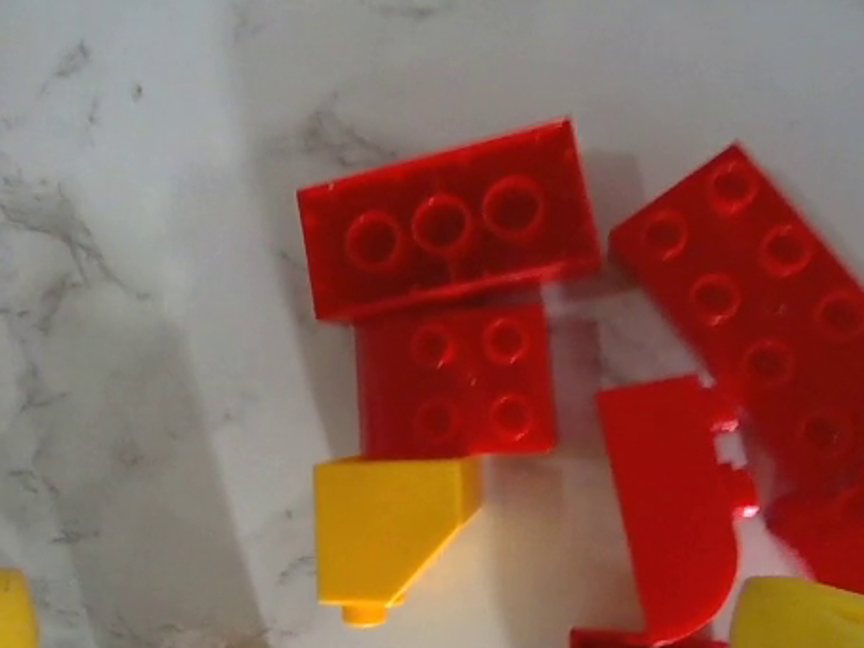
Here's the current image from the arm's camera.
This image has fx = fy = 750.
<question>If the photo were read like a map with north at the top, which of the longer red lego near (483, 215) or the yellow lego near (386, 514) would be further south?</question>
<answer>the yellow lego</answer>
<question>Suppose a haze effect is added that grows stronger toward the top of the picture; which of the longer red lego near (483, 215) or the yellow lego near (386, 514) looks hazier?</question>
<answer>the longer red lego</answer>
